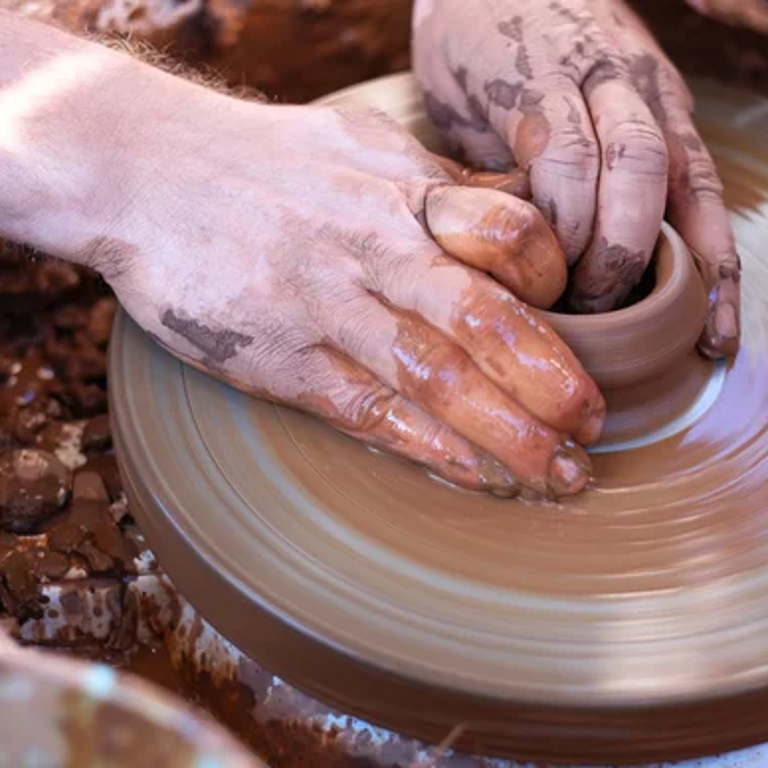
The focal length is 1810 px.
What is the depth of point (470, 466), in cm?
62.6
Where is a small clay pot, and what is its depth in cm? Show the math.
Pixel: (642, 323)
Edges: (586, 371), (699, 272)
Size in the image = sqrt((699 - 586)^2 + (371 - 272)^2) = 150 px
Real size ≈ 5.3 cm
Depth = focal length * real size / size in the image = 1810 * 5.3 / 150 = 64.0 cm
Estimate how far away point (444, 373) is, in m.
0.611
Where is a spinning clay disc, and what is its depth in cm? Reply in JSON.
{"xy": [679, 511], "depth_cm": 63.5}
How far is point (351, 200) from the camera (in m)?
0.645
